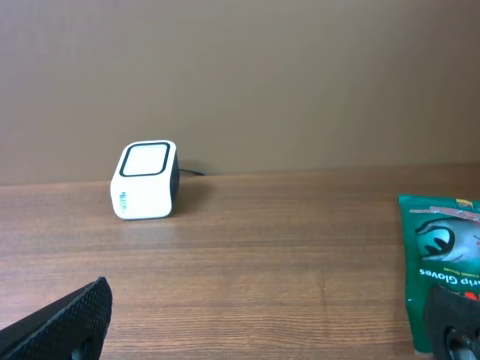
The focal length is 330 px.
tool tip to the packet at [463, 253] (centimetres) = 35.6
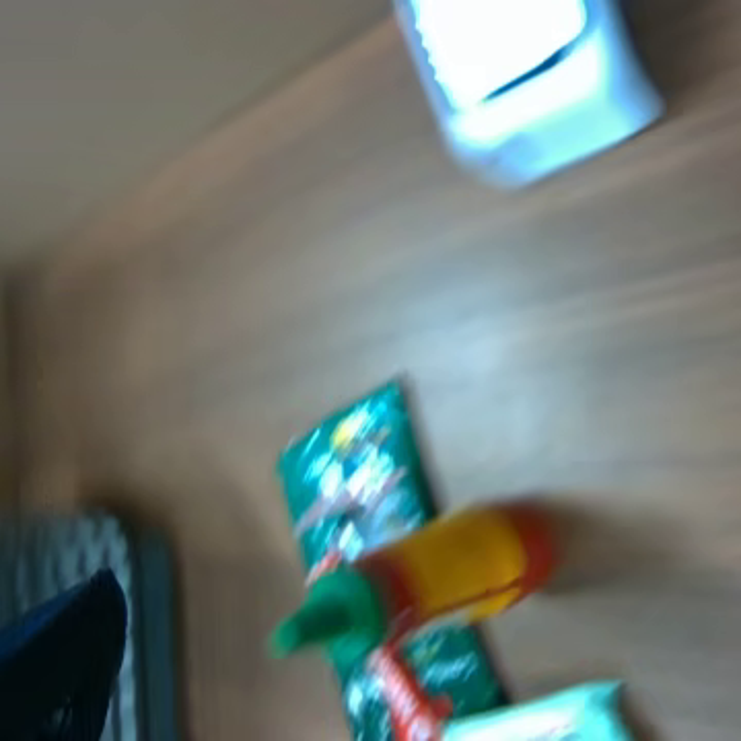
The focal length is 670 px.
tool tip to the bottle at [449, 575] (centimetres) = 23.3
